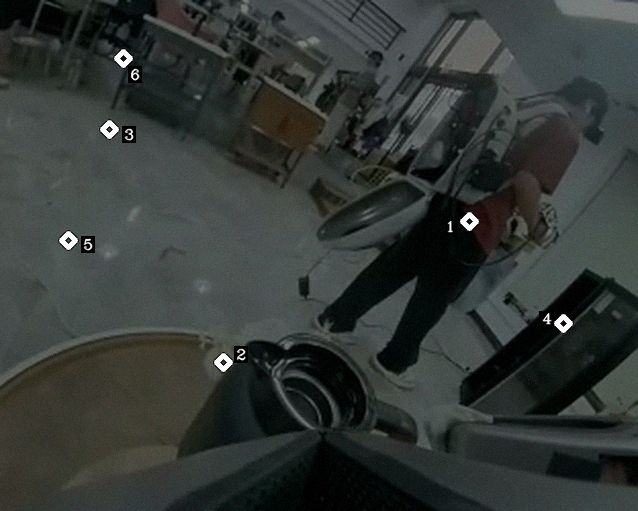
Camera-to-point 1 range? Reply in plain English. Around 101.9 centimeters.
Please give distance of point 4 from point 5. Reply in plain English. Somewhere around 207.6 centimeters.
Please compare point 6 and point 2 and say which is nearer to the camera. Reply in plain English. Going with point 2.
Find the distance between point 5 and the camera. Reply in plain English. The depth is 92.4 centimeters.
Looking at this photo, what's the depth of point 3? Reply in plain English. About 173.1 centimeters from the camera.
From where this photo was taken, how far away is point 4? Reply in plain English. 119.0 centimeters.
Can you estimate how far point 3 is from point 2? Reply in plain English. About 208.0 centimeters, straight-line.
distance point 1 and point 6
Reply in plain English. 300.2 centimeters
